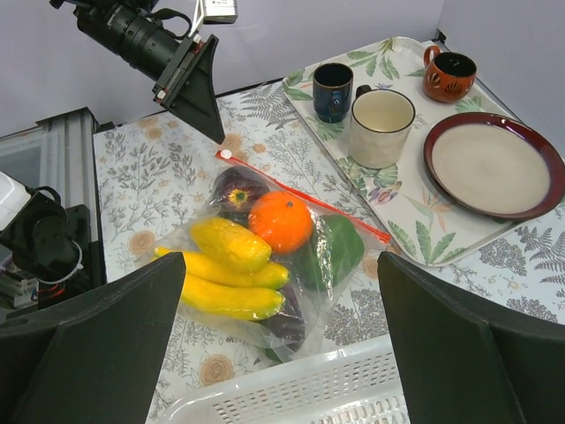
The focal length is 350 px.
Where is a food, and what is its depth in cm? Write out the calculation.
Location: (279, 216)
Edge pixels: (259, 199), (305, 242)
Size in pixels = √((305 − 259)² + (242 − 199)²) = 63 px
Physical size ≈ 7.2 cm
Distance from the camera = focal length × physical size ÷ size in pixels = 350 × 7.2 ÷ 63 = 40.0 cm
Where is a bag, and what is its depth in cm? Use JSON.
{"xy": [274, 255], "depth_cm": 38.5}
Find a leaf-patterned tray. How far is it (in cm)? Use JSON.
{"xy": [434, 230], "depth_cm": 48.7}
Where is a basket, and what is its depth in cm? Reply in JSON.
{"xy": [350, 384], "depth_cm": 35.7}
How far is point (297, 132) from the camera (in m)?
0.606
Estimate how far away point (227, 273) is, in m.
0.392
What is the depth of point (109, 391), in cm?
8.6
